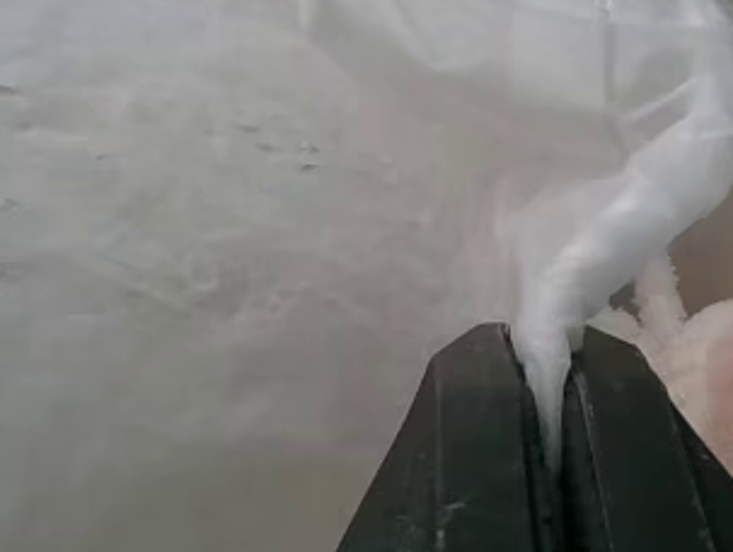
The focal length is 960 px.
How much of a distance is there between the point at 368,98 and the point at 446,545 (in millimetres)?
79

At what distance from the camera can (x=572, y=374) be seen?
8.0cm

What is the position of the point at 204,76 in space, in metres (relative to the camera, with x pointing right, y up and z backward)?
(-0.020, 0.025, -0.124)

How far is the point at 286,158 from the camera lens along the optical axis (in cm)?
12.1

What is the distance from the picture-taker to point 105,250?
0.333 ft

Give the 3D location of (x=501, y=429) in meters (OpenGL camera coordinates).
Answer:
(0.010, -0.012, -0.073)

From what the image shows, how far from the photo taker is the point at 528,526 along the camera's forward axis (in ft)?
0.210

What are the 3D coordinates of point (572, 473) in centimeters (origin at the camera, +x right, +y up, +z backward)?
(1.6, -1.5, -7.1)

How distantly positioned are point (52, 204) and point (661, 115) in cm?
6.9

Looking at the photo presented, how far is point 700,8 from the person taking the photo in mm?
116

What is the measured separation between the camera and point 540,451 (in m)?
0.073

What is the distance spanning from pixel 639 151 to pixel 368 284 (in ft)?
0.118

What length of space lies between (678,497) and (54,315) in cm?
6.1

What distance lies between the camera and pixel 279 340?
4.21 inches

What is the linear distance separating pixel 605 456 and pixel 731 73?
2.30 inches

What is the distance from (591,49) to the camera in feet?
0.400

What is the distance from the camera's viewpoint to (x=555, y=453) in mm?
74
